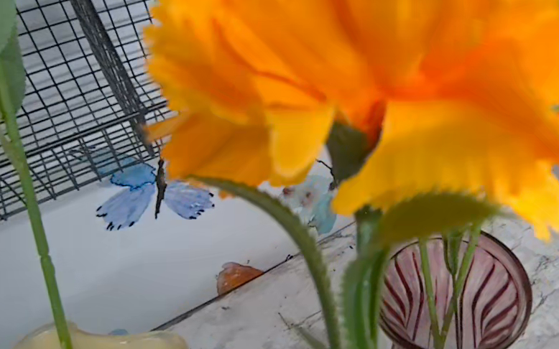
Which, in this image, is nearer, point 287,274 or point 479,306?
point 479,306

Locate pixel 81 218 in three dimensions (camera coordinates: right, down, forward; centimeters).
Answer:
(-17.8, 3.9, 48.5)

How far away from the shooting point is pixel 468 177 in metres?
0.059

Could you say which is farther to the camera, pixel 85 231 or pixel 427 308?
pixel 85 231

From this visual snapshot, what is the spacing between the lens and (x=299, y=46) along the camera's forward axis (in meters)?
0.067

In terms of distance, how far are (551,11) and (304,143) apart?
1.50 inches

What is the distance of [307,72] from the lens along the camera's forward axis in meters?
0.068

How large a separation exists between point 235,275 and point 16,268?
0.722 feet

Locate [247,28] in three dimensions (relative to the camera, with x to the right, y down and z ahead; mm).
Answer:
(-4, -19, 69)

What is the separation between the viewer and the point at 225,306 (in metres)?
0.561

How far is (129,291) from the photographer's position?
550 mm

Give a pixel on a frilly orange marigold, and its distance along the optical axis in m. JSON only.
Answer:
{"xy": [377, 42], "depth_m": 0.065}

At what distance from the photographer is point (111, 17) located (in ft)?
1.358

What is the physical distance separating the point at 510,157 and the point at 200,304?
57.7 centimetres

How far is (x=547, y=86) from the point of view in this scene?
0.063 meters

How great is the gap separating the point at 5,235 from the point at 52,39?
0.562ft

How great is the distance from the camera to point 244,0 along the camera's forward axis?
0.068m

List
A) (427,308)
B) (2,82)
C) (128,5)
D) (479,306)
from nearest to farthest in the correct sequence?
1. (2,82)
2. (479,306)
3. (427,308)
4. (128,5)
